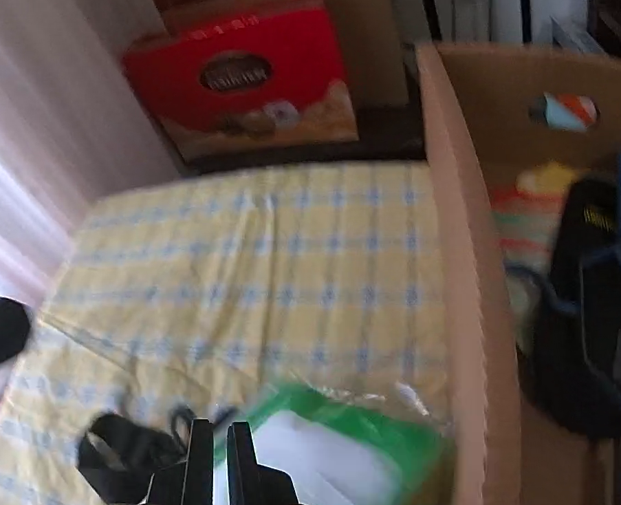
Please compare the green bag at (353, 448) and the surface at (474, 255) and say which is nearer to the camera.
surface at (474, 255)
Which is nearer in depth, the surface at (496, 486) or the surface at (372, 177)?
surface at (496, 486)
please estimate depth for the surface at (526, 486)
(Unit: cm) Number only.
19
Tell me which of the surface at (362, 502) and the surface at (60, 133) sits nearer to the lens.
surface at (362, 502)
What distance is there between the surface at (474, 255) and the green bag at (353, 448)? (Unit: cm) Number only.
12
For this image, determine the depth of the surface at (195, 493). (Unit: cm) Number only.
8
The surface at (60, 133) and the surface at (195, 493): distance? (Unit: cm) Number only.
51
